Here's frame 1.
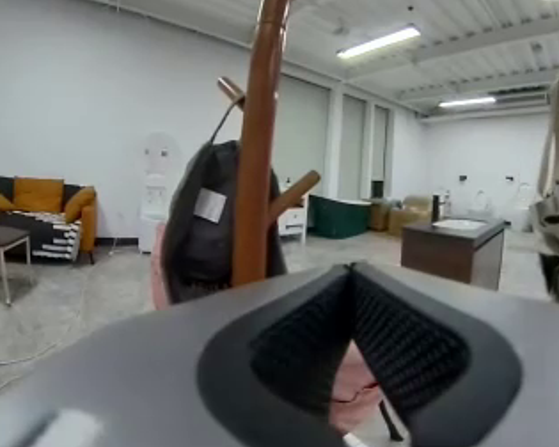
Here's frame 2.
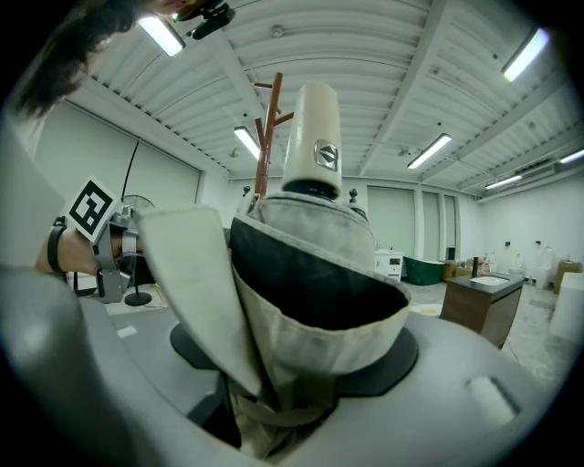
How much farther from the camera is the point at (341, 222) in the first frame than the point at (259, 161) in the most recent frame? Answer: 3.59 m
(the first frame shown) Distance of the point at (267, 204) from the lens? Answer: around 0.26 m
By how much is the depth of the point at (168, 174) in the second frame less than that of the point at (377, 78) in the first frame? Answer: 1.87 m
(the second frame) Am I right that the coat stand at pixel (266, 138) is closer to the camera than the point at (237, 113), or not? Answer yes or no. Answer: yes
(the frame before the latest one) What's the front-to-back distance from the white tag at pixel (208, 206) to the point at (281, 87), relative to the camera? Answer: around 3.32 m
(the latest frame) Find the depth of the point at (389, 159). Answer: around 2.49 m
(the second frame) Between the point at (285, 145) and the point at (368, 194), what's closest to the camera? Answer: the point at (285, 145)
